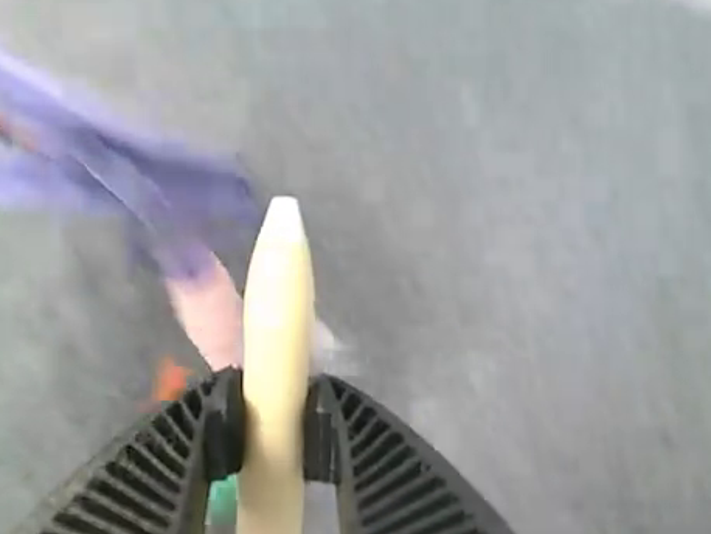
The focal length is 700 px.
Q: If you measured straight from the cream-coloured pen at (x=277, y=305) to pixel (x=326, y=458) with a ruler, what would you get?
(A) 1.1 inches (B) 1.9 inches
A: (A) 1.1 inches
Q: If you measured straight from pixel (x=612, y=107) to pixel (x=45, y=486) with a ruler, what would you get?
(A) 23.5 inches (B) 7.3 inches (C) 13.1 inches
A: (C) 13.1 inches
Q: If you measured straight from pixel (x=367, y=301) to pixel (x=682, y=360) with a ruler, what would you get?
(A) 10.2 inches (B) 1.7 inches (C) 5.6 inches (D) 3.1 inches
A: (C) 5.6 inches
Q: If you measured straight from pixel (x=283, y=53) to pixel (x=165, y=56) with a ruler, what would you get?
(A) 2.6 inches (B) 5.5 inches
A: (A) 2.6 inches
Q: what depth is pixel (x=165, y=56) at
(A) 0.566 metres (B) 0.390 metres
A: (B) 0.390 metres
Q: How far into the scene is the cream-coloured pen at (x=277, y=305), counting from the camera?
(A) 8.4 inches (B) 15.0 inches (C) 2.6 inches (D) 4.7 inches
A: (D) 4.7 inches
